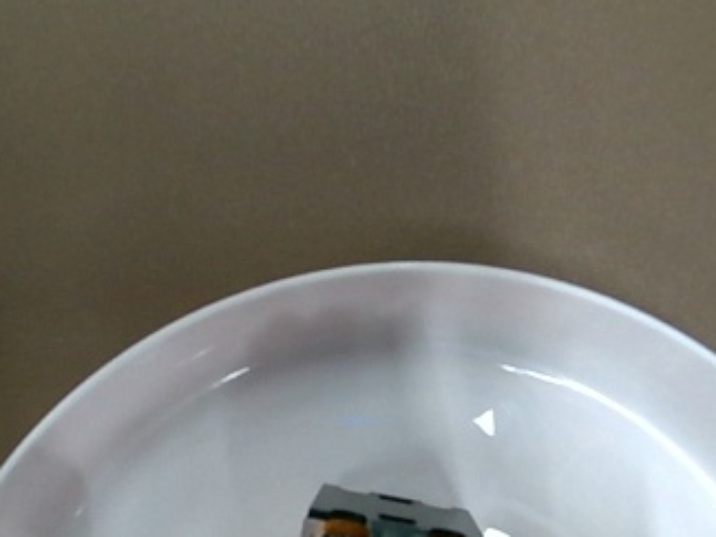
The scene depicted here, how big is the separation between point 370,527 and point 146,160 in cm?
8.4

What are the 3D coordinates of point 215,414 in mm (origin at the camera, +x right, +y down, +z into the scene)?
(-26, 27, 156)

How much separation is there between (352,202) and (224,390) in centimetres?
4.4

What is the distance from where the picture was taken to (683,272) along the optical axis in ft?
0.545

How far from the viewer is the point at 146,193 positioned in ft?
0.558

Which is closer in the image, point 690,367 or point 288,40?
point 690,367

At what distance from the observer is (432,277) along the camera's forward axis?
15.0 cm

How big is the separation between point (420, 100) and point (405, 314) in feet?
0.146

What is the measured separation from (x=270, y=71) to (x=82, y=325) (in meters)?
0.061

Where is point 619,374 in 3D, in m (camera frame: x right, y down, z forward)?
(0.048, 0.019, 0.153)

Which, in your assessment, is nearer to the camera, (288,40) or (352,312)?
(352,312)

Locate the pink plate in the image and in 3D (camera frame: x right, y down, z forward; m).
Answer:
(697, 458), at (0.063, 0.035, 0.153)

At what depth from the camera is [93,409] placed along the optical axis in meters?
0.152

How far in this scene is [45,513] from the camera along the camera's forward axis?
153 millimetres

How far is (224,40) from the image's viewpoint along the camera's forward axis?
173mm

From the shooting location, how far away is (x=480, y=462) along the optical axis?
15.5 cm

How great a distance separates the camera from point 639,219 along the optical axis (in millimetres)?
168
